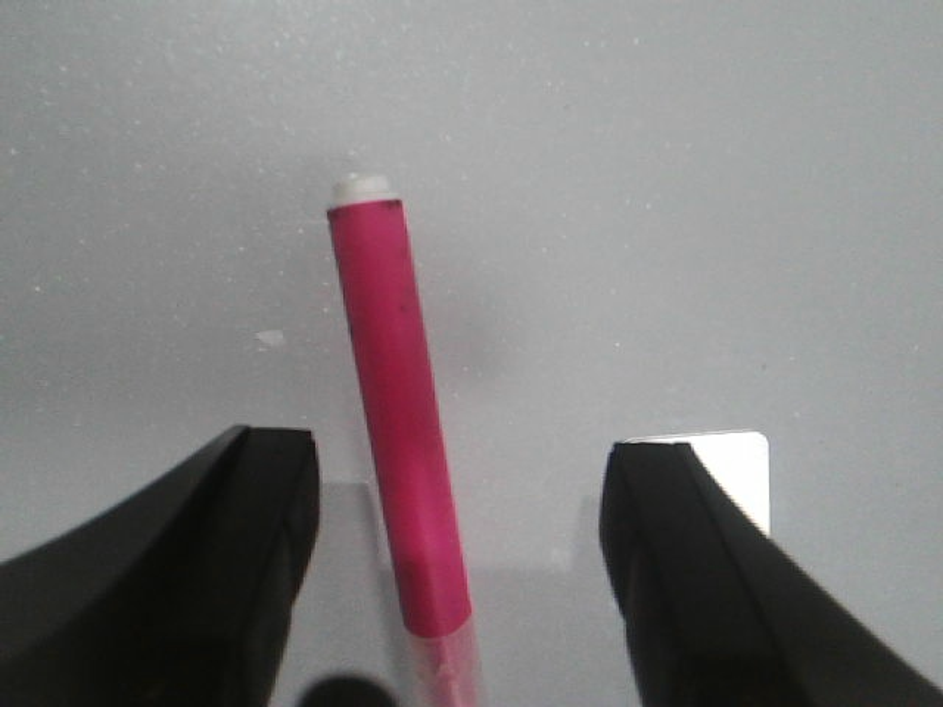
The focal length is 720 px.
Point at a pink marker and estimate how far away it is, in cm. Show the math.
Position in the image: (369, 221)
Edges: (372, 449), (440, 436)
Span in pixels = √((440 − 372)² + (449 − 436)²) = 69 px
Actual span ≈ 1.5 cm
Distance = focal length × actual span ÷ span in pixels = 720 × 1.5 ÷ 69 = 15.7 cm
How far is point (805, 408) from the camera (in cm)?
17.4
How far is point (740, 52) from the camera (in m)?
0.166
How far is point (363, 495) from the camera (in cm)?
16.5
